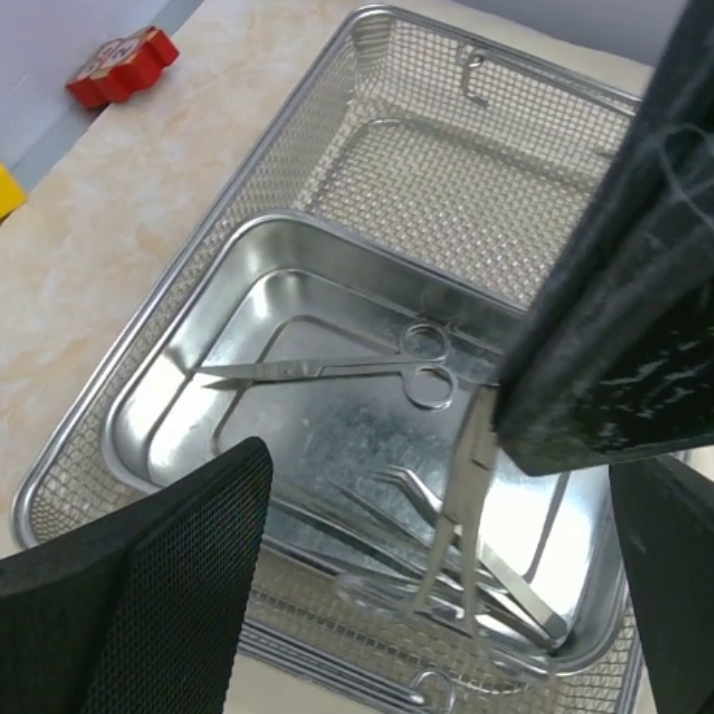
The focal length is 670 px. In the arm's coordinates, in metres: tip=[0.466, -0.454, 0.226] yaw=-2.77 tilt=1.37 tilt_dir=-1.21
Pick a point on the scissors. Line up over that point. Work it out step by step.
Scissors: at (403, 364)
Where the gripper would land: (409, 597)
Error right in the picture ≈ -0.007 m
Error up in the picture ≈ 0.121 m
Picture right, in the arm's axes = (cos(yaw), sin(yaw)) = (cos(-2.77), sin(-2.77)) = (-0.932, -0.363)
Picture up, in the arm's axes = (-sin(yaw), cos(yaw)) = (0.363, -0.932)
Move = error right × picture right + error up × picture up = -0.007 × (-0.932, -0.363) + 0.121 × (0.363, -0.932) = (0.050, -0.110) m
Target = tip + move = (0.466, -0.454) + (0.050, -0.110) = (0.516, -0.564) m
Distance to move = √(0.050² + (-0.110)²) = 0.121 m
Lined up already (within 0.02 m)? 0.121 ≥ 0.02, so no
